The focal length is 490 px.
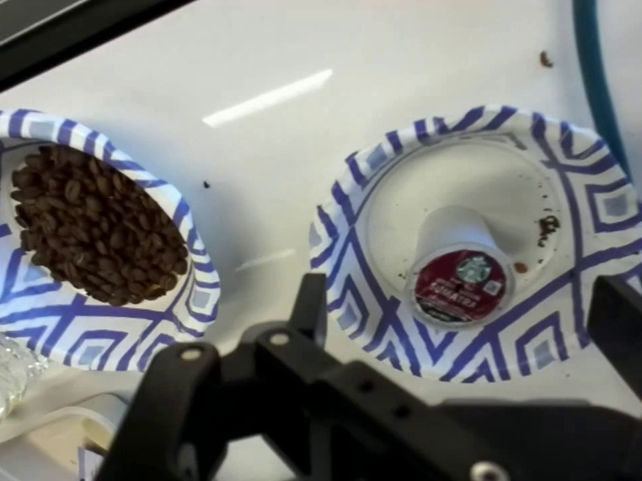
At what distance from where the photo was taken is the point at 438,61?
0.209 m

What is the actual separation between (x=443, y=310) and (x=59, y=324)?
22.2cm

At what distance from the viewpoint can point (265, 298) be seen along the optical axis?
296mm

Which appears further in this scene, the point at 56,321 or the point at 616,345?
the point at 56,321

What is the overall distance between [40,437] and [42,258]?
0.184 meters

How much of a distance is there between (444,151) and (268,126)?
0.278 feet

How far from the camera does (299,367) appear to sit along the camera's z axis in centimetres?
10.4

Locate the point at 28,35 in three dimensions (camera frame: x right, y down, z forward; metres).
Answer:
(-0.138, -0.098, 0.248)

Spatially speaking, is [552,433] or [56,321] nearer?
[552,433]

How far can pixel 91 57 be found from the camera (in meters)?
0.237

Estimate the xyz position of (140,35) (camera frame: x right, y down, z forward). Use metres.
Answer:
(-0.080, -0.092, 0.227)

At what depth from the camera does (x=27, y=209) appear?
0.281m

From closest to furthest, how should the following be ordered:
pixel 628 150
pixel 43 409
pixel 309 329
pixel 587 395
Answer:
pixel 309 329 → pixel 628 150 → pixel 587 395 → pixel 43 409

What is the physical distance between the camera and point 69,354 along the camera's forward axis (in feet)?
0.965

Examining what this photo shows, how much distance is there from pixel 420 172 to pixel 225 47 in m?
0.105

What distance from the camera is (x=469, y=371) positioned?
0.824 feet

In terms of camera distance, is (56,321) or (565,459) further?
(56,321)

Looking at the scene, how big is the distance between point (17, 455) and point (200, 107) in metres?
0.344

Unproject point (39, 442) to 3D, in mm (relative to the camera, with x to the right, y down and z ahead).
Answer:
(-217, 157, 401)

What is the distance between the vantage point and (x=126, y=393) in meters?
0.366

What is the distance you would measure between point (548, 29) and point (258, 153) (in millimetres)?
142

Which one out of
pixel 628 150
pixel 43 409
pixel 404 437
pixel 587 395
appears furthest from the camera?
pixel 43 409

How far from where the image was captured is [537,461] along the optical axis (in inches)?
3.11
